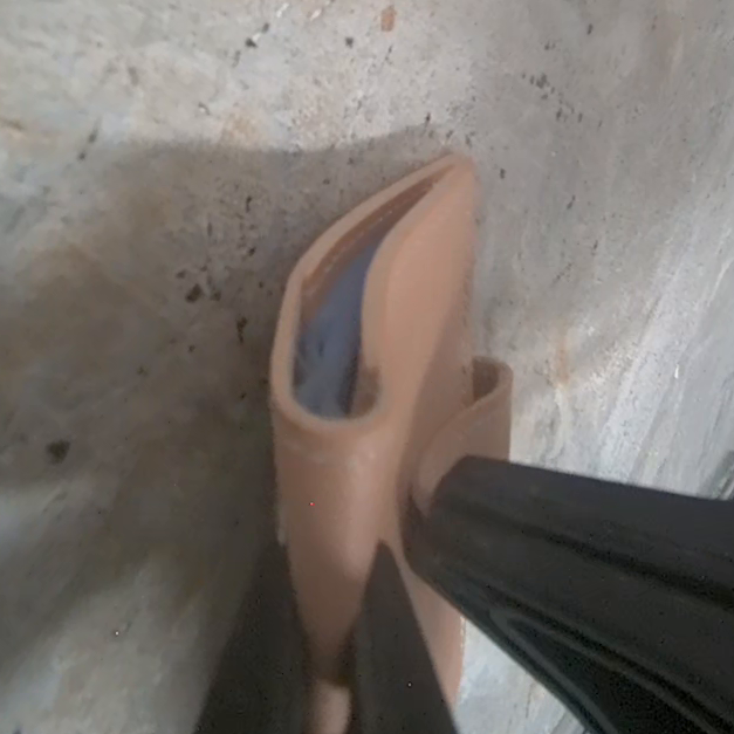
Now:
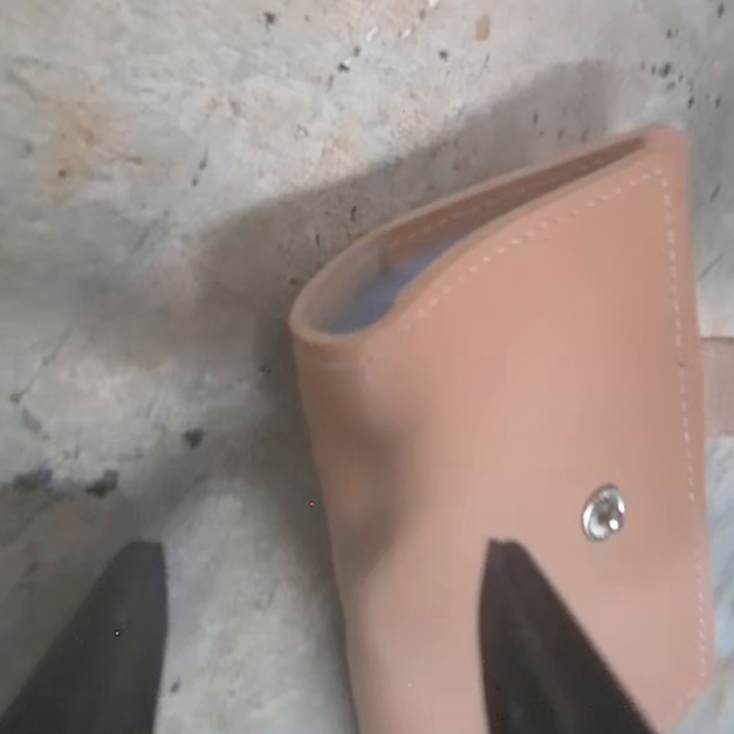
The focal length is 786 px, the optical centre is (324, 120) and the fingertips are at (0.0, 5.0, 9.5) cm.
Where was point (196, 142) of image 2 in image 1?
[86, 110]
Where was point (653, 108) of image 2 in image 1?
[528, 117]
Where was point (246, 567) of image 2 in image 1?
[105, 593]
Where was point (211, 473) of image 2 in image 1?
[74, 489]
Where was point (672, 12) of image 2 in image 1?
[551, 25]
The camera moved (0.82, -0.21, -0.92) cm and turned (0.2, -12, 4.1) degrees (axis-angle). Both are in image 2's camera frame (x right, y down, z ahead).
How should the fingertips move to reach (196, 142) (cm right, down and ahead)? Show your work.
Same point in image 1: (86, 110)
Lens distortion: small
Without the rotation = (86, 110) rotated by (-0.2, 12, -4.1) degrees = (257, 124)
Shift in x = 257 - 196 = 61 px
Pixels from centre = 257 - 324 = -67 px
Depth = (focal length * move right - pixels from centre * move ahead) / shift = (786 * 0.82 - (-67) * (-0.92)) / 61 = (644.52 - 61.64) / 61 = 582.88 / 61 = 9.6 cm
Right of the camera = (x - centre x) * depth / focal length = (196 - 324) * 9.6 / 786 = -1.6 cm
Down from the camera = (y - centre y) * depth / focal length = (142 - 120) * 9.6 / 786 = 0.3 cm
Offset = (right, down, depth) - fingertips = (-1.6, 0.3, 9.6) - (0.0, 5.0, 9.5) = (-1.6, -4.7, 0.1) cm
Would the fingertips close on that exact spot? no
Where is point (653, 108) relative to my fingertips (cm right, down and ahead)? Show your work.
Same point in image 1: (528, 117)
Lens distortion: small
Without the rotation = (528, 117) rotated by (-0.2, 12, -4.1) degrees = (716, 98)
Shift in x = 716 - 653 = 63 px
Pixels from centre = 716 - 324 = 392 px
Depth = (focal length * move right - pixels from centre * move ahead) / shift = (786 * 0.82 - 392 * (-0.92)) / 63 = (644.52 - (-360.64)) / 63 = 1005.16 / 63 = 16.0 cm
Right of the camera = (x - centre x) * depth / focal length = (653 - 324) * 16.0 / 786 = 6.7 cm
Down from the camera = (y - centre y) * depth / focal length = (108 - 120) * 16.0 / 786 = -0.2 cm
Offset = (right, down, depth) - fingertips = (6.7, -0.2, 16.0) - (0.0, 5.0, 9.5) = (6.7, -5.2, 6.5) cm
Would the fingertips close on that exact spot? no
